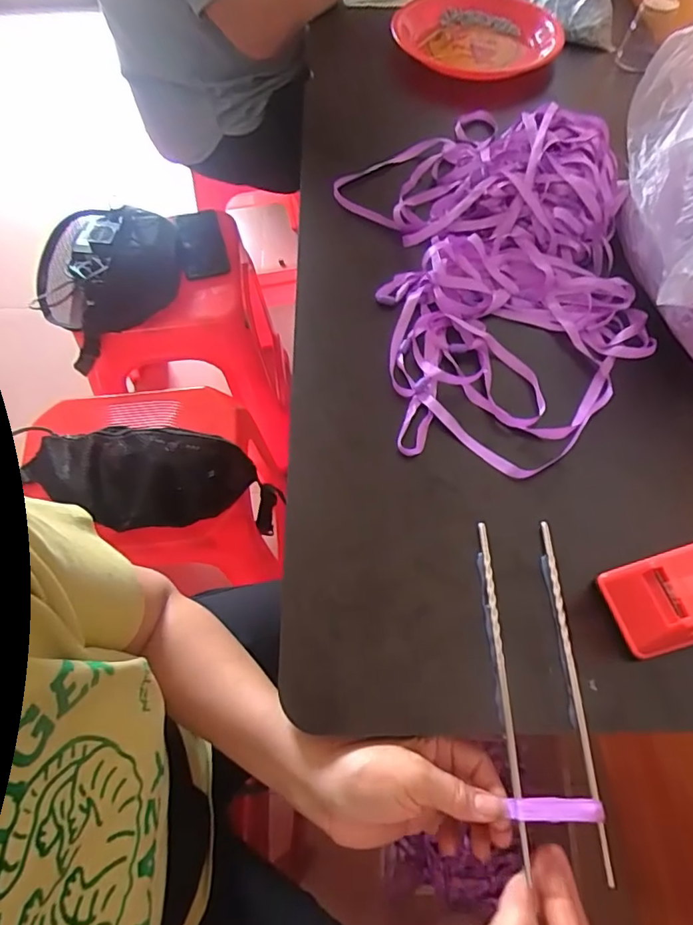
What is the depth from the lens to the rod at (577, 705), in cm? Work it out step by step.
Edge pixels: (540, 521), (614, 890)
Physical size parallel to the image plane ≈ 25.8 cm
Apparent size = √((614 − 540)² + (890 − 521)²) = 376 px
Focal length ≈ 530 px
Distance from the camera = focal length × physical size / apparent size = 530 × 25.8 / 376 = 36.4 cm
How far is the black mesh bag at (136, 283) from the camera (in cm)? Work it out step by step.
Edge pixels: (53, 325), (208, 211)
Physical size parallel to the image plane ≈ 33.2 cm
Apparent size = √((208 − 53)² + (325 − 211)²) = 192 px
Distance from the camera = focal length × physical size / apparent size = 530 × 33.2 / 192 = 91.6 cm
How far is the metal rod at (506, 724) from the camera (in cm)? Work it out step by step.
Edge pixels: (479, 521), (526, 879)
Physical size parallel to the image plane ≈ 24.8 cm
Apparent size = √((526 − 479)² + (879 − 521)²) = 361 px
Distance from the camera = focal length × physical size / apparent size = 530 × 24.8 / 361 = 36.4 cm
